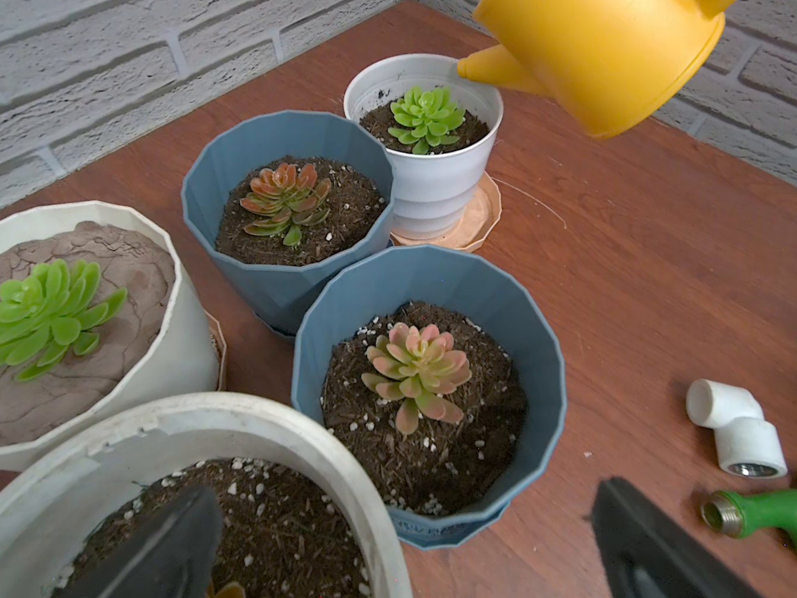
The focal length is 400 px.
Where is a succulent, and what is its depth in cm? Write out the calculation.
Location: (42, 317)
Edges: (30, 274), (65, 354)
Size in the image = √((65 − 30)² + (354 − 274)²) = 87 px
Real size ≈ 4.2 cm
Depth = focal length × real size / size in the image = 400 × 4.2 / 87 = 19.3 cm
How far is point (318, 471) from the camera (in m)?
0.16
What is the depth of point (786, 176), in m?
0.53
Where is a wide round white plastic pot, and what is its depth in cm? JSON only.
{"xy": [176, 369], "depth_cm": 21.7}
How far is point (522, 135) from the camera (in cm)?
49.4
